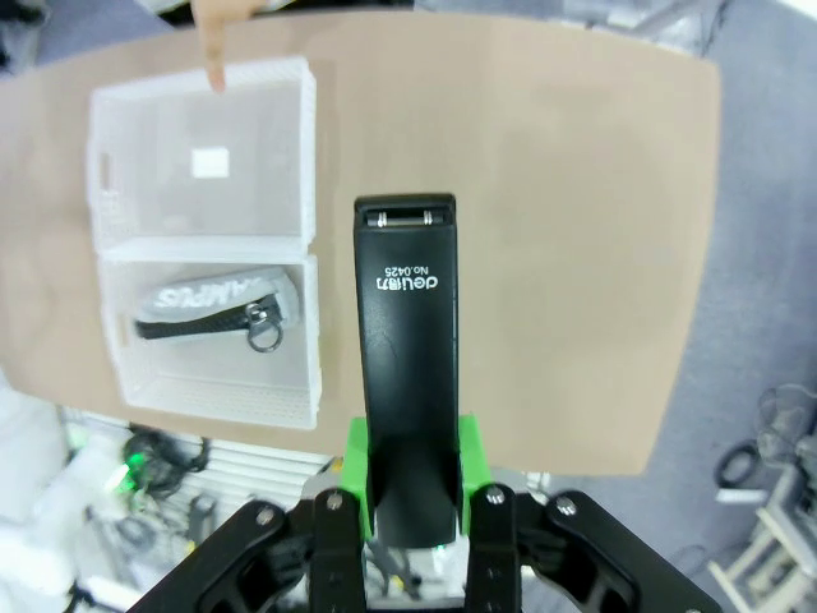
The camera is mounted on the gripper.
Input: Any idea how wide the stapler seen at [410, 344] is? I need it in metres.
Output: 0.025
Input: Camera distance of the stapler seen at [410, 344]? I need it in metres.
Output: 0.117
